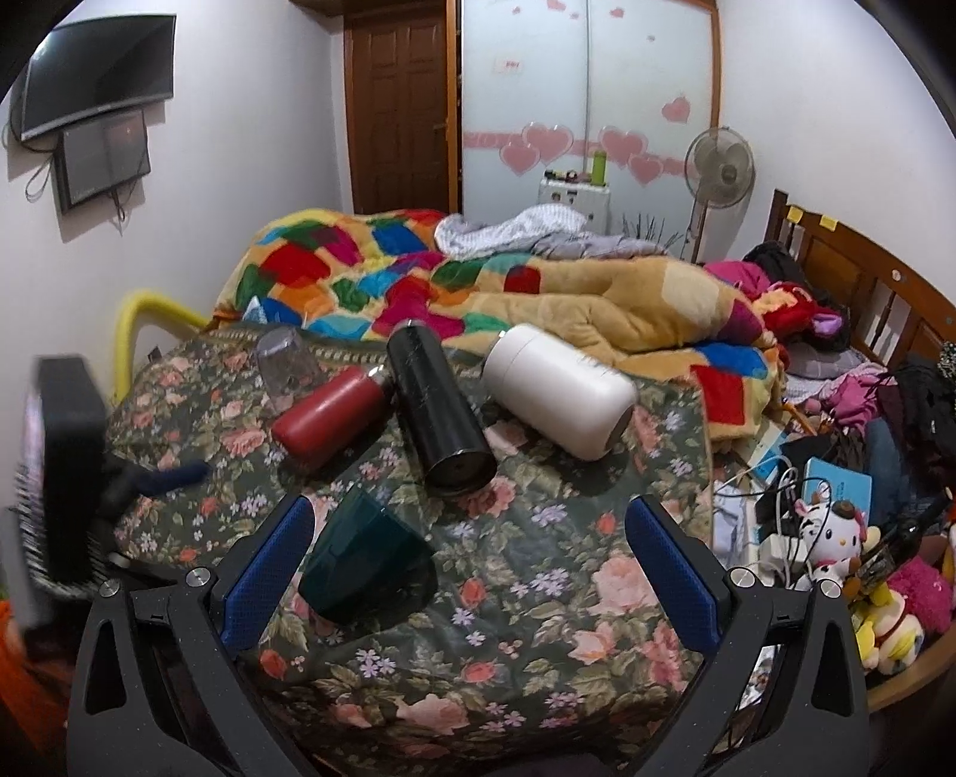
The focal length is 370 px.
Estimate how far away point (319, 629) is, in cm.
21.5
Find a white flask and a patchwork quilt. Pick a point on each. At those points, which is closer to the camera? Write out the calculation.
White flask: at (562, 392), depth ~ 29.8 cm
Patchwork quilt: at (330, 274), depth ~ 78.4 cm
Compare the depths: 29.8 < 78.4
Closer: white flask
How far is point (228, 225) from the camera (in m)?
1.392
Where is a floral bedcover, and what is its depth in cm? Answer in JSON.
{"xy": [542, 643], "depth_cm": 20.8}
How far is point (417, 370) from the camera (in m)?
0.339
